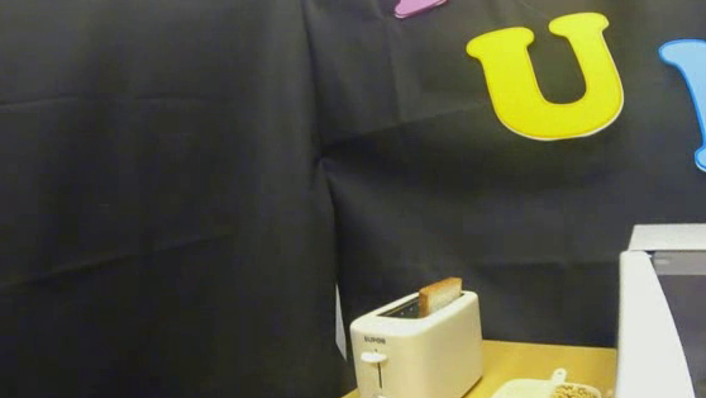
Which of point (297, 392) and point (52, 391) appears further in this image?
point (297, 392)

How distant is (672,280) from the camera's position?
29.9 centimetres

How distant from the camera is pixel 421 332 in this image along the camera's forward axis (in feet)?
1.485

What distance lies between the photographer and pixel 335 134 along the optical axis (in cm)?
105.9

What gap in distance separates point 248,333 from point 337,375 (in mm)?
285

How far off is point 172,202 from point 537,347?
0.767m

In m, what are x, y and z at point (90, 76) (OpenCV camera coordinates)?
(-0.493, -0.314, 0.668)

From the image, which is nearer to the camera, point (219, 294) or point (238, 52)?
point (219, 294)

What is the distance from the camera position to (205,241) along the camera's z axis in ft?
2.538

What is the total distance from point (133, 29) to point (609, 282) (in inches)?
43.67

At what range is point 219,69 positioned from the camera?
0.872m

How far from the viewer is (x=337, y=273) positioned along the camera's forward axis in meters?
1.039

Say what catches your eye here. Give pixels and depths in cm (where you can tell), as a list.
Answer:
- microwave door (652,388)
- bread slice (439,293): 53.4 cm

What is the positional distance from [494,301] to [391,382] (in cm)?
41.7

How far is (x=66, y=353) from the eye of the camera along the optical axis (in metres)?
0.537

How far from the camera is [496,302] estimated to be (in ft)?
2.593

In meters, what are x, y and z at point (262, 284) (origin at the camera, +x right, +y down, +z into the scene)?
(-0.191, 0.201, 0.839)
